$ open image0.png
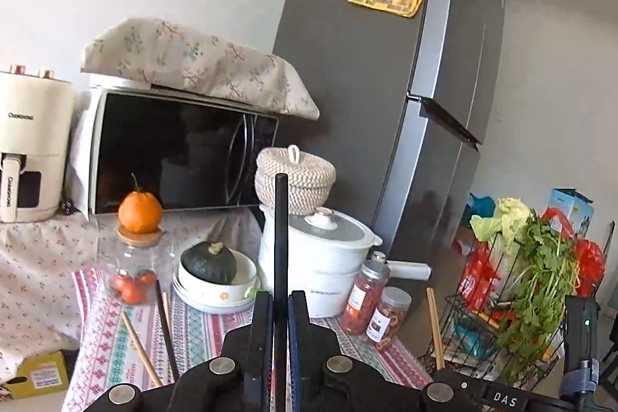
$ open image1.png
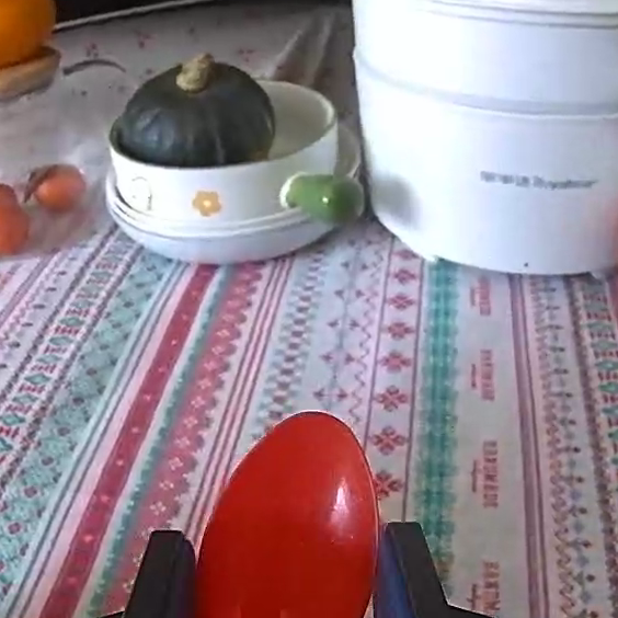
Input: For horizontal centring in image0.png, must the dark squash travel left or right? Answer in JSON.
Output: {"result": "right"}
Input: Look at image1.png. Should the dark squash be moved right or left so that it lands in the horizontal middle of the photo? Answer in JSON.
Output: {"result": "right"}
